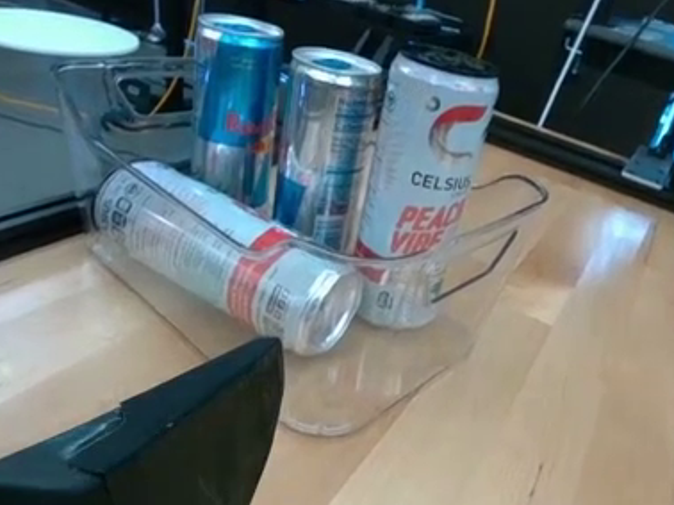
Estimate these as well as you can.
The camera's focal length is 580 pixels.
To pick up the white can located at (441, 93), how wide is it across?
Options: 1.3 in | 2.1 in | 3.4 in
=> 2.1 in
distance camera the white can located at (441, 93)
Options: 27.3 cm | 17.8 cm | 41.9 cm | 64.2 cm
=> 27.3 cm
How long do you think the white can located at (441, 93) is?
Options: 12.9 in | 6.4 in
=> 6.4 in
